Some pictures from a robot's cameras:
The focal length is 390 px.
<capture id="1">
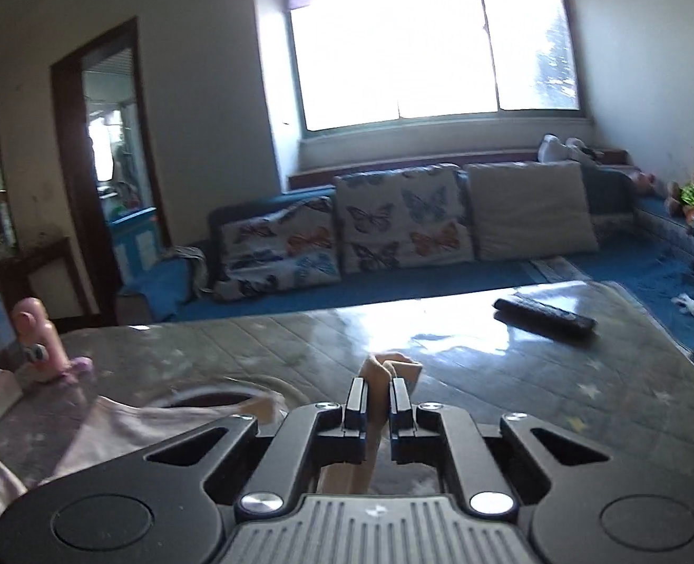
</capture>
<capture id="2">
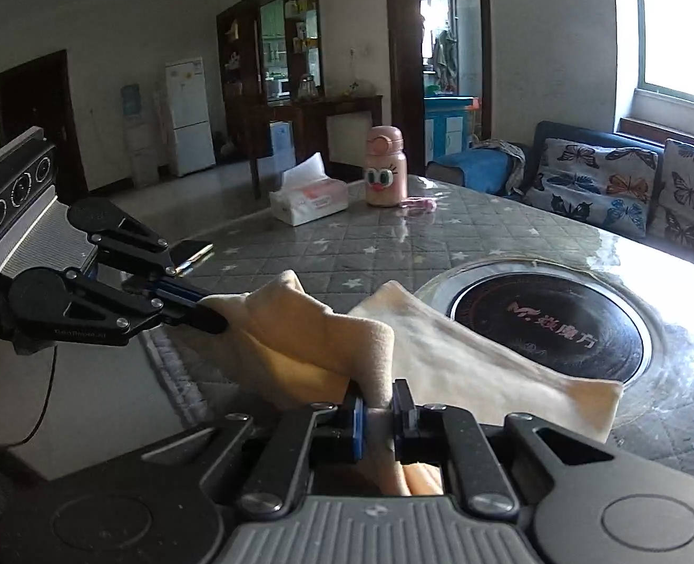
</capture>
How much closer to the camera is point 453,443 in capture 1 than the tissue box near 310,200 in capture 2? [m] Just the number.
0.63
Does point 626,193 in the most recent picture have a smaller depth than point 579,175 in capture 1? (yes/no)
Yes.
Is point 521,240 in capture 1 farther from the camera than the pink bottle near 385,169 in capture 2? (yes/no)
Yes.
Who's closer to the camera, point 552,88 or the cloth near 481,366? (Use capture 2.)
cloth near 481,366
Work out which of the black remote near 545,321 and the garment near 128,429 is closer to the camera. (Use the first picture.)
garment
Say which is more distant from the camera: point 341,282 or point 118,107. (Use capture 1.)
point 118,107
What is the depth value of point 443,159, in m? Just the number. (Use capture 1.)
2.29
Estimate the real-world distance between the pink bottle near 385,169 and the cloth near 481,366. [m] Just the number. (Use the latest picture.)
0.47
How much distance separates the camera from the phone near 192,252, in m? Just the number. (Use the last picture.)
0.63
